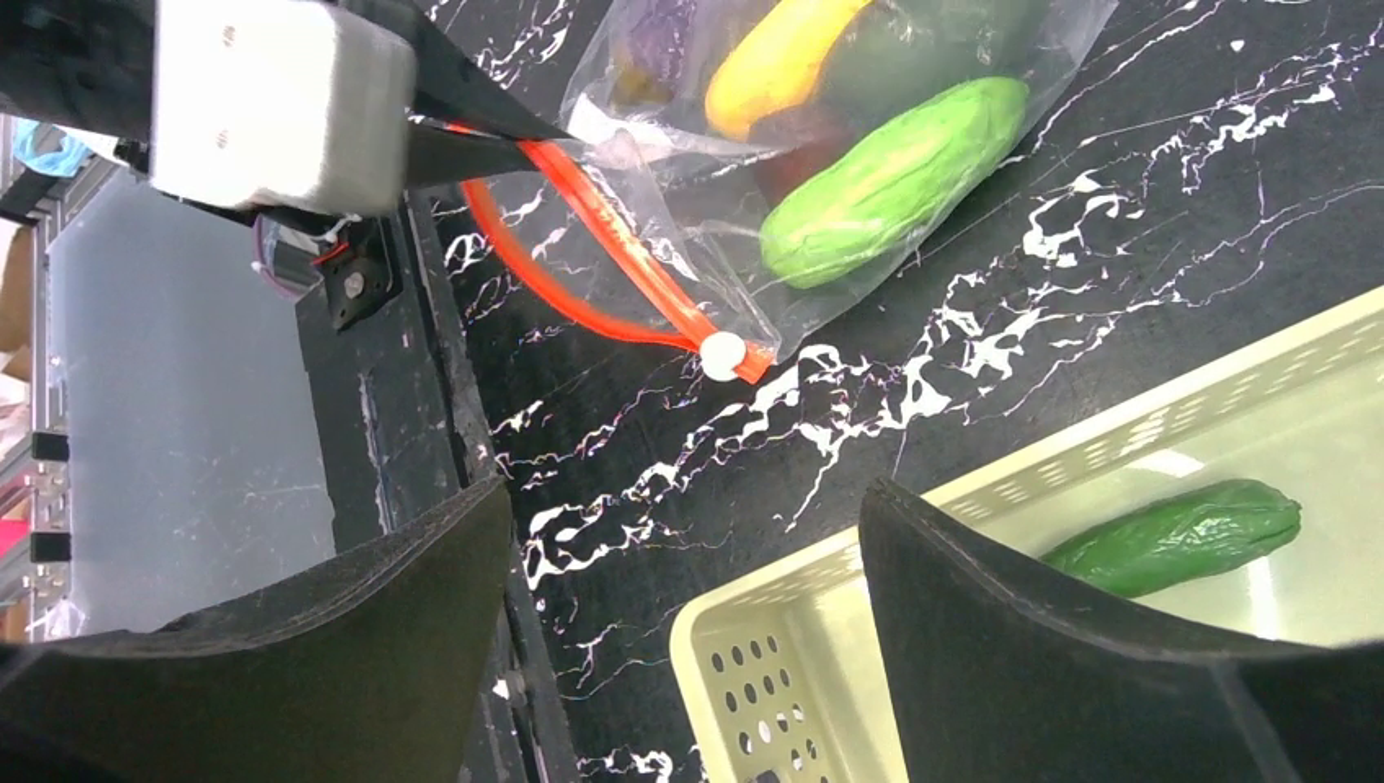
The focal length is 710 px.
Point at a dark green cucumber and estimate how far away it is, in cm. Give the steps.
Location: (1213, 529)
Edges: (1161, 502), (1186, 581)
Size in the image = √((1186 - 1161)² + (581 - 502)²) = 83 px
Physical size ≈ 2.7 cm
Distance = focal length · physical size / size in the image = 710 · 2.7 / 83 = 23.1 cm
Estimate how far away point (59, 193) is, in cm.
85.6
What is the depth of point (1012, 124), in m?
0.30
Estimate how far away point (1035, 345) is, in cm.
29.8
